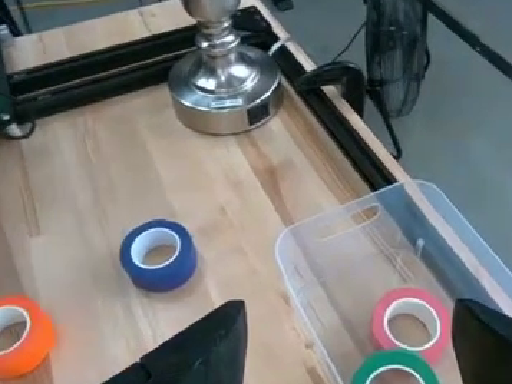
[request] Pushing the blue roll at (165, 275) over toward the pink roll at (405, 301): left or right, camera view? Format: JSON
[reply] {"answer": "right"}
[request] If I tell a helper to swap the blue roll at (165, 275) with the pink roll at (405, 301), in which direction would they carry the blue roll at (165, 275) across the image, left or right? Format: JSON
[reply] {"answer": "right"}
